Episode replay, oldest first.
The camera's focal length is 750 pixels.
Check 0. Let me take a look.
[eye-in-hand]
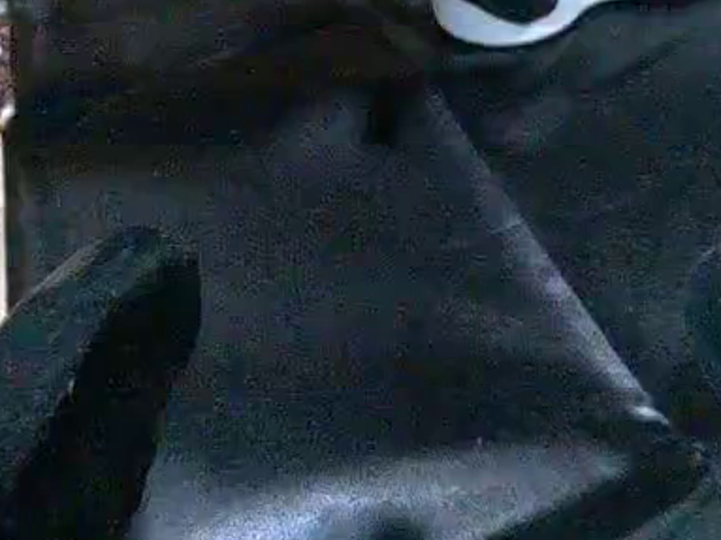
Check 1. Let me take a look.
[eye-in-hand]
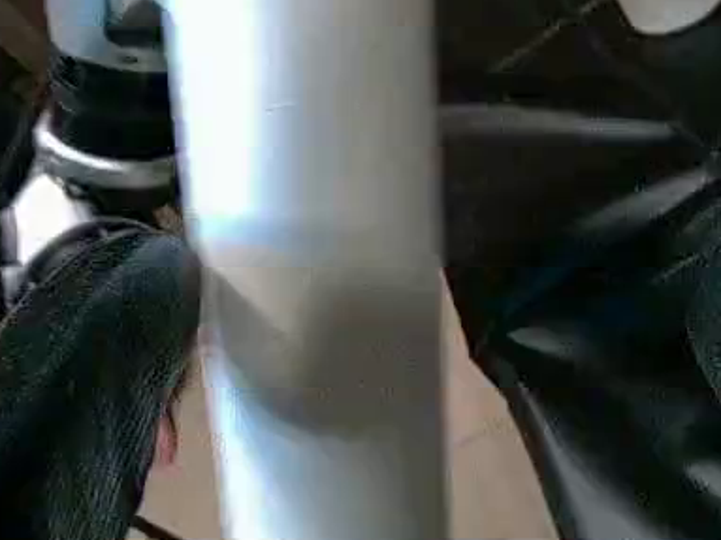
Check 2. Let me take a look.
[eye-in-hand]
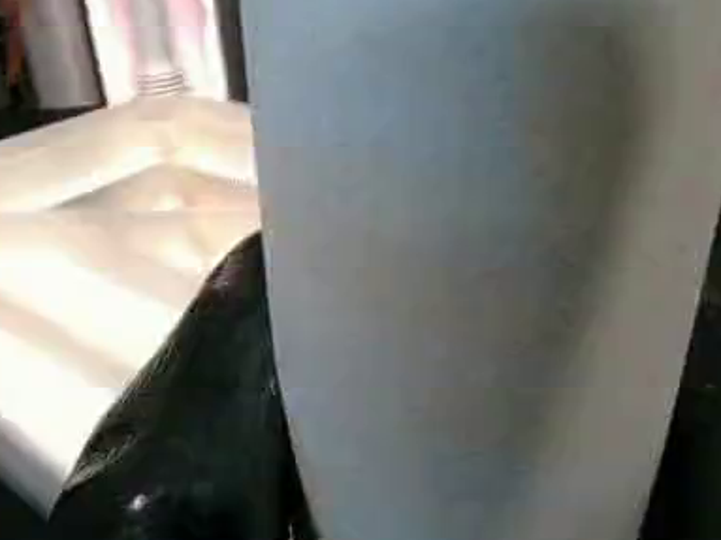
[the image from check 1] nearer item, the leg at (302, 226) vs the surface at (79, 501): The surface at (79, 501).
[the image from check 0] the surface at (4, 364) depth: 71 millimeters.
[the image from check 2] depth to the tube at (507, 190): 50 millimeters.
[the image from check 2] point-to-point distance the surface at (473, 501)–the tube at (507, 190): 30 millimeters.
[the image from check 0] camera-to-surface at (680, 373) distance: 174 millimeters.
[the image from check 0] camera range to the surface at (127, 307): 80 millimeters.
